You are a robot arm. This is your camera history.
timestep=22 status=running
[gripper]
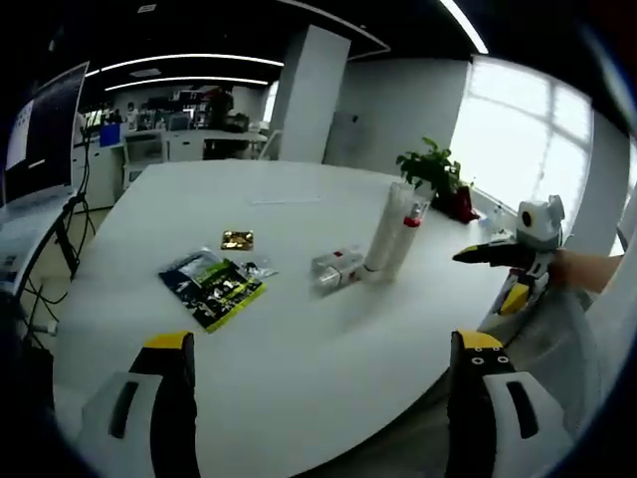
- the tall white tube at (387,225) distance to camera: 0.32 meters
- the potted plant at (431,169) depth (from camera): 0.92 meters
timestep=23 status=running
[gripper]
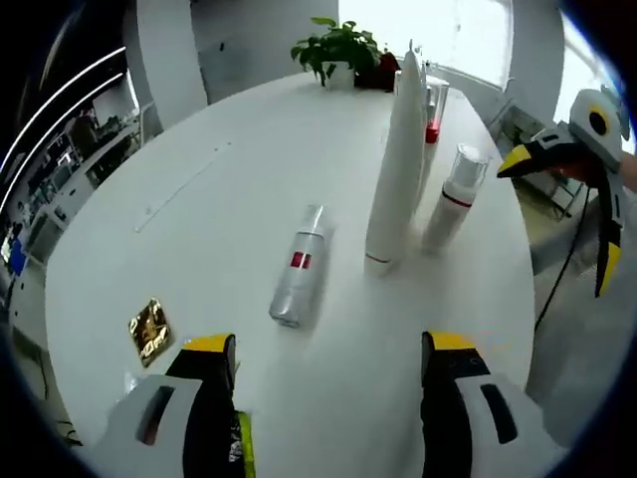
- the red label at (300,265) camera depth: 0.18 meters
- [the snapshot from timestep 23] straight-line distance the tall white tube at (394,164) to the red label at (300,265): 0.11 meters
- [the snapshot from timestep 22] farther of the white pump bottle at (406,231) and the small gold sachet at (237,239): the small gold sachet
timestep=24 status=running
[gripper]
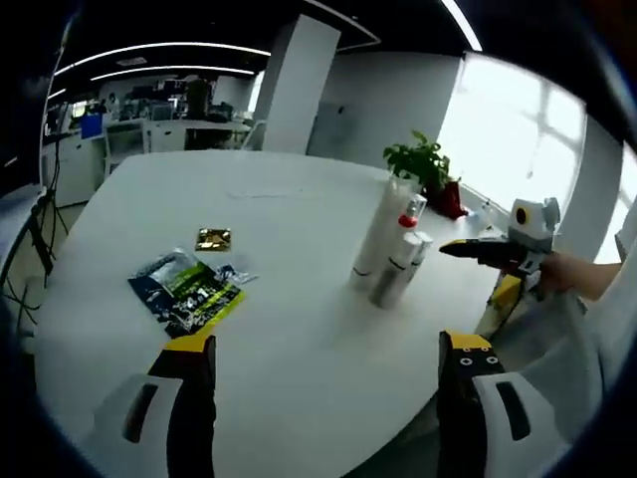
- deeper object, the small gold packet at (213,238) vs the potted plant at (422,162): the potted plant
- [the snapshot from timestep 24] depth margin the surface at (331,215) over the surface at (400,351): 0.32 meters
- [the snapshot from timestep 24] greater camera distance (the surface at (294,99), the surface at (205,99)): the surface at (205,99)
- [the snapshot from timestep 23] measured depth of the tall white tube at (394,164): 0.10 meters
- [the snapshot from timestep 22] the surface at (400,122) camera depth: 2.58 meters
